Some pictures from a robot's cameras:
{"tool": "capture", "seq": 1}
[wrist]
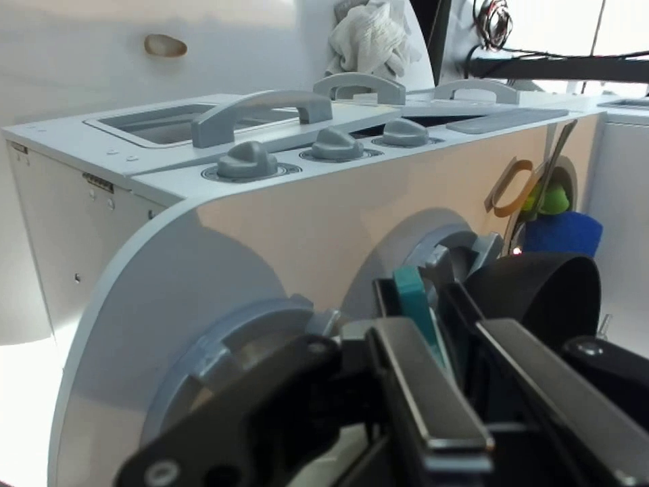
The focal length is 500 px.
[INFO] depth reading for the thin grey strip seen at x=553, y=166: 455 millimeters
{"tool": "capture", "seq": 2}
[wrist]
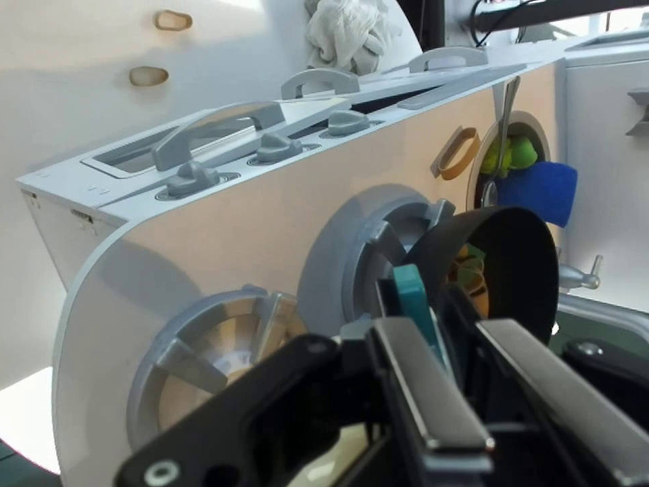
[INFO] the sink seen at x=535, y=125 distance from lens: 522 millimeters
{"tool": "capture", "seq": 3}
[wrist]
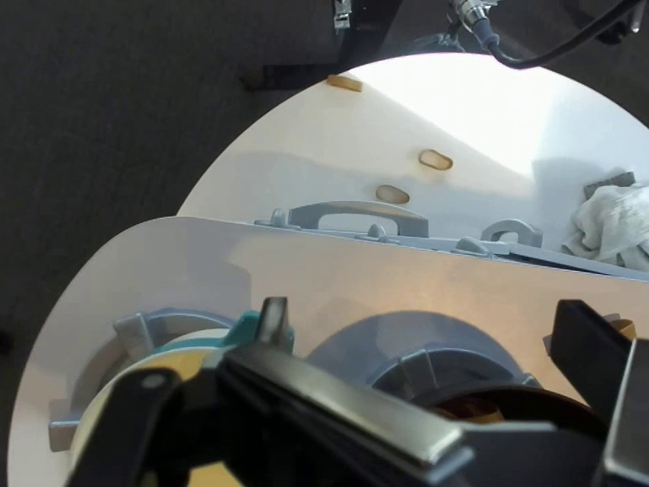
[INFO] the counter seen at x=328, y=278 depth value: 319 millimeters
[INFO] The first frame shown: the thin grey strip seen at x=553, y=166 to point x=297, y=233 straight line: 304 millimeters
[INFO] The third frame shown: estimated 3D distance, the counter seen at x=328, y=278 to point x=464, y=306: 92 millimeters
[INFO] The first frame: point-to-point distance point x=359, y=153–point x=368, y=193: 45 millimeters
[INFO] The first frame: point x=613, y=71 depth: 1842 millimeters
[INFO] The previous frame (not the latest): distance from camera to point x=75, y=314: 253 millimeters
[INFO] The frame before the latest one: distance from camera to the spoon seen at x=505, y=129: 475 millimeters
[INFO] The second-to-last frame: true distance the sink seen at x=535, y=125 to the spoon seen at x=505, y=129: 69 millimeters
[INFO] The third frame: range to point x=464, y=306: 325 millimeters
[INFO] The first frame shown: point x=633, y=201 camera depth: 541 millimeters
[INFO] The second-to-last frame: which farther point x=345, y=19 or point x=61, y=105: Point x=345, y=19
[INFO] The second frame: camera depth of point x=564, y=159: 585 millimeters
